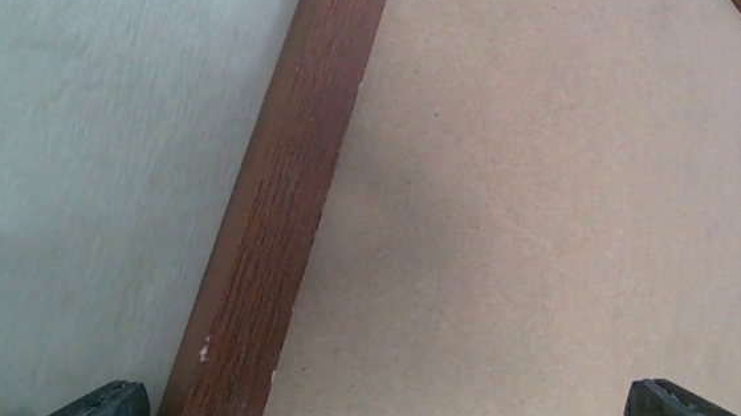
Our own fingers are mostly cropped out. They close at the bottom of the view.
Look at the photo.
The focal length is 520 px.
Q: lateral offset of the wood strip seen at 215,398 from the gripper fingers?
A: 0.032m left
